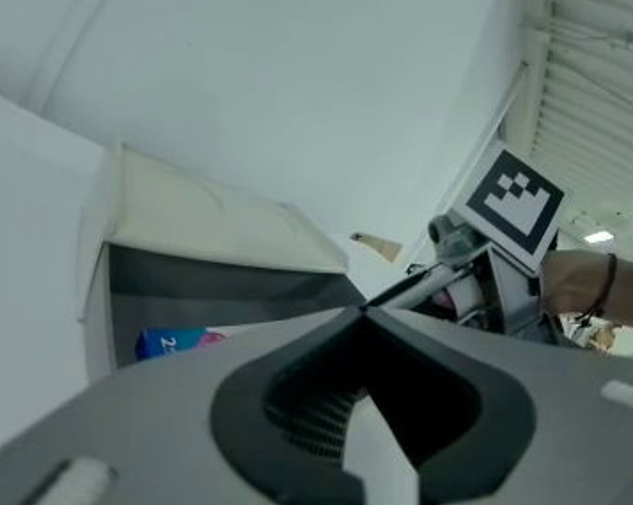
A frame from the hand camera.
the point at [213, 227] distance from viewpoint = 0.224 m
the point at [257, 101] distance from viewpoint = 0.532 m
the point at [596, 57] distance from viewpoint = 0.904 m
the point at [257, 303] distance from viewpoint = 0.282 m
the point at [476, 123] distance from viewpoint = 1.355 m
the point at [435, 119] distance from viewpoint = 1.028 m
